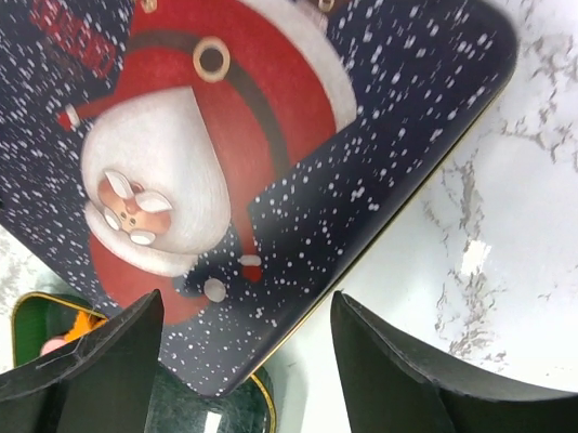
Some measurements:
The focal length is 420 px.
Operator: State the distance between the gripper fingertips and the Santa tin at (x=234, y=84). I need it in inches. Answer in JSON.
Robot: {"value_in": 2.9}
